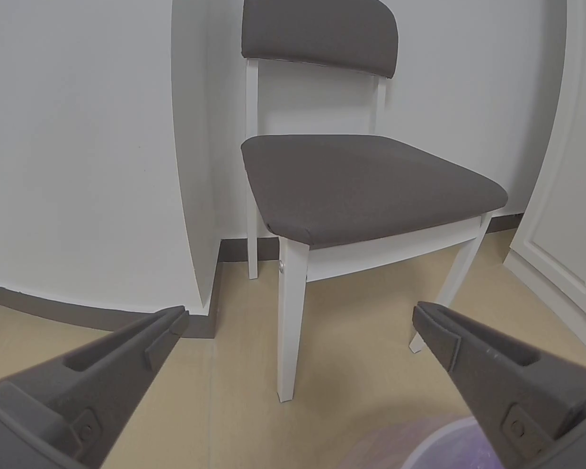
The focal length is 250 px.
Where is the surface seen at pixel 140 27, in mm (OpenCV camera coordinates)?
(-208, -264, 219)

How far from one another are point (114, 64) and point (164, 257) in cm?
33.3

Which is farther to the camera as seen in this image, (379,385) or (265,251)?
(265,251)

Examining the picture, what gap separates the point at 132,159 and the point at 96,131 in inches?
2.87

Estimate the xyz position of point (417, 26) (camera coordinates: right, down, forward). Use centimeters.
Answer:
(35.0, -55.4, 47.0)

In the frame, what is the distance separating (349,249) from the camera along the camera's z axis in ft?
0.881

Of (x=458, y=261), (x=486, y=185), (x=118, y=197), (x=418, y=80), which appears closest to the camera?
(x=486, y=185)

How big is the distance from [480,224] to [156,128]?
1.747ft

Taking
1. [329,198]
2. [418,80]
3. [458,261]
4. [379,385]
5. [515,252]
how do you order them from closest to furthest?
[329,198]
[458,261]
[379,385]
[418,80]
[515,252]

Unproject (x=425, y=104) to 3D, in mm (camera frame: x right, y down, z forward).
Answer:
(405, -375, 611)

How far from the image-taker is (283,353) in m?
0.344

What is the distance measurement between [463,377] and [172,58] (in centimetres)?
40.4

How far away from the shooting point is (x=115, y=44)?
0.223 metres

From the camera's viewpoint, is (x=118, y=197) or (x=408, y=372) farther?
(x=408, y=372)

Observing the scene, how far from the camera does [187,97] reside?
35.6 centimetres

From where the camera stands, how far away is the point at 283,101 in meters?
0.553

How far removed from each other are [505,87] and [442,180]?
2.505 feet

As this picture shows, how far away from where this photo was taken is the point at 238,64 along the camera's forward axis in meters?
0.483

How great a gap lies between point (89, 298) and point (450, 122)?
1.118 m

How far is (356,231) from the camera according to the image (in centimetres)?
22.1

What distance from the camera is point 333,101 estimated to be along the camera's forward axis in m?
0.573

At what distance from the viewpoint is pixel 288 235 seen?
0.708 feet

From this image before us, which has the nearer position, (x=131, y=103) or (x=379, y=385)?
(x=131, y=103)
